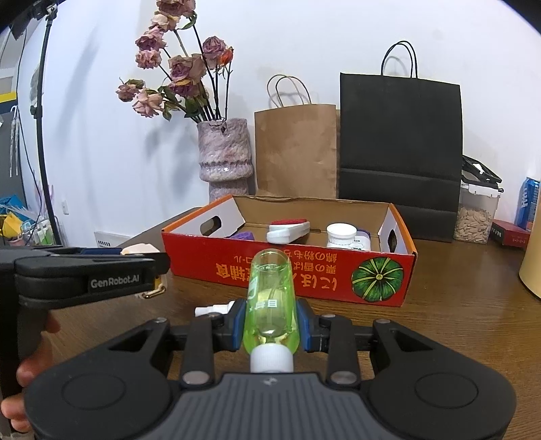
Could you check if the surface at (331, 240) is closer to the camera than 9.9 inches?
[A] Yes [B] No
B
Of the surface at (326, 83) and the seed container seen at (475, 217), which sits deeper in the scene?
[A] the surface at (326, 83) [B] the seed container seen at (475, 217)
A
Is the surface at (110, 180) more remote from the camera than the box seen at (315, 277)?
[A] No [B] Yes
B
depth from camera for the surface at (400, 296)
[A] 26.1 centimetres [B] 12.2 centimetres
A
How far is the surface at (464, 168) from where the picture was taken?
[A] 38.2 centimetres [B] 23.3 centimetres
A
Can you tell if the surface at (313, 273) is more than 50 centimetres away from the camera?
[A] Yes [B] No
B
